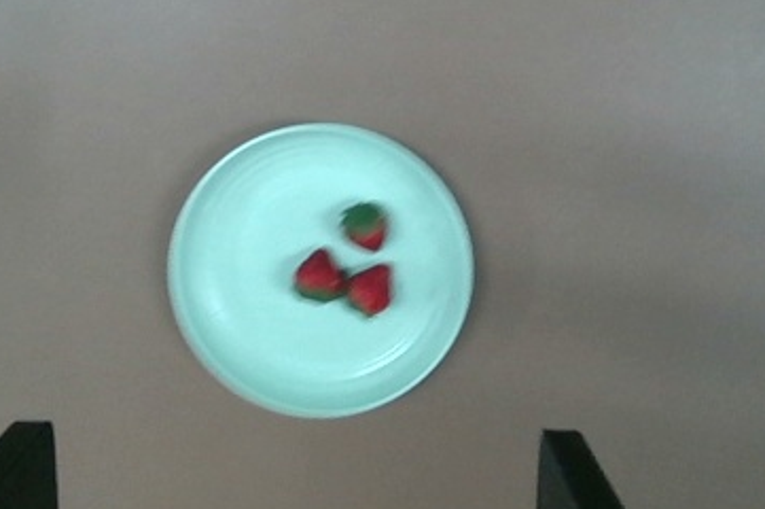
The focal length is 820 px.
Question: Does the mint-green plate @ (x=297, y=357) lie left or right of the jaws? Tell me briefly.
Answer: Left for the mint-green plate.

Question: the red strawberry @ (x=323, y=283) less than 30 cm from the end effector fingertips
Answer: no

